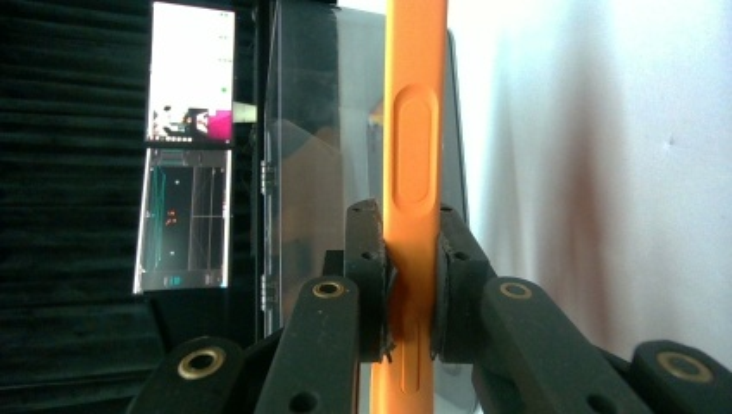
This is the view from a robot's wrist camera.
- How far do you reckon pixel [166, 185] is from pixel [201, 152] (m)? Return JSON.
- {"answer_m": 0.18}
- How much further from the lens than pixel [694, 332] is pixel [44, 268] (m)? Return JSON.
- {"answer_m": 1.50}
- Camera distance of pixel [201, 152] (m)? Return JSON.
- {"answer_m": 1.44}
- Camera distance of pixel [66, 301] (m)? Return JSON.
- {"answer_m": 1.60}
